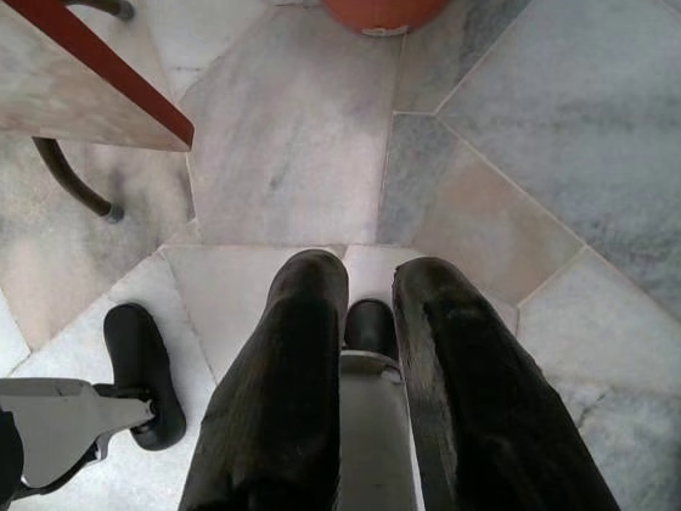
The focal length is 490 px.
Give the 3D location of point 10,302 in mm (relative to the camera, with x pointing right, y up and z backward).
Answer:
(-466, -66, -687)

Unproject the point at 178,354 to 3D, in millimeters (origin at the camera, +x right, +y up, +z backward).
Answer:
(-222, -135, -670)

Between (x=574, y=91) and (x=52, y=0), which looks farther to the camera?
(x=574, y=91)

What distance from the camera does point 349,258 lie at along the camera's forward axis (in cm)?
65.5

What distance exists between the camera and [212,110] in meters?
0.666

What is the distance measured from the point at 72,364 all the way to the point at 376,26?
614 millimetres

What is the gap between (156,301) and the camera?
671 mm

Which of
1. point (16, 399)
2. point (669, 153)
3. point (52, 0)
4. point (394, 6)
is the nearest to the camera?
point (52, 0)

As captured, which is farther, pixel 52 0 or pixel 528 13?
pixel 528 13

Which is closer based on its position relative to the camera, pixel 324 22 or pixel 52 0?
pixel 52 0

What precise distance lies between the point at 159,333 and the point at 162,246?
12.0 cm

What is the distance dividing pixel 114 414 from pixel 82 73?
383mm

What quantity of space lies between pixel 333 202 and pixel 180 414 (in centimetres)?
34.9

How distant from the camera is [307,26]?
65.6 centimetres

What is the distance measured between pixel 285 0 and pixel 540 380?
27.47 inches

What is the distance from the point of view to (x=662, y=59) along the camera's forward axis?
0.632m

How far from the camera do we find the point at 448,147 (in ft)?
2.117

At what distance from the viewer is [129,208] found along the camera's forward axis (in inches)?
26.45

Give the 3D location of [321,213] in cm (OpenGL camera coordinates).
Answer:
(-2.6, 5.7, -65.7)

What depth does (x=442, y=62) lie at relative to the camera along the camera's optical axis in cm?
64.5

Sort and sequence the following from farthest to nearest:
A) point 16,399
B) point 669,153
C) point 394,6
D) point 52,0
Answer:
point 669,153
point 394,6
point 16,399
point 52,0

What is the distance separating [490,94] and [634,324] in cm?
35.3

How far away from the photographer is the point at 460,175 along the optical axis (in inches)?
25.36
